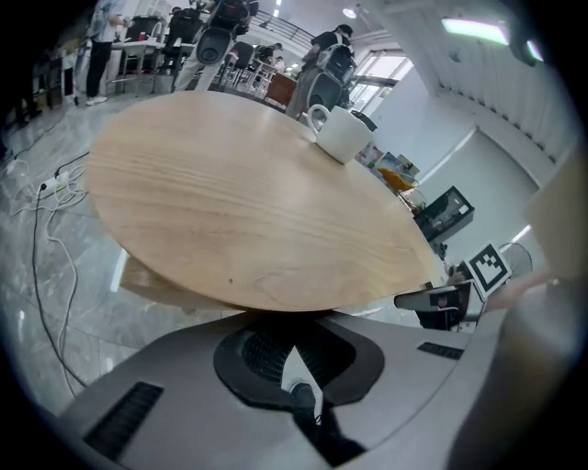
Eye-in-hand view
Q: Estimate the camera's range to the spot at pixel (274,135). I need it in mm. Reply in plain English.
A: Roughly 178 mm from the viewpoint.
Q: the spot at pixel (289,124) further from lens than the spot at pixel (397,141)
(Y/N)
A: N.
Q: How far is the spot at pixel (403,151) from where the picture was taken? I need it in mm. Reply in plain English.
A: I'd say 2317 mm.
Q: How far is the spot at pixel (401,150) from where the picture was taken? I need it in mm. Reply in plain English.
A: 2351 mm, roughly.
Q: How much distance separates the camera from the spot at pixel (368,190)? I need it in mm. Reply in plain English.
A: 277 mm or so.
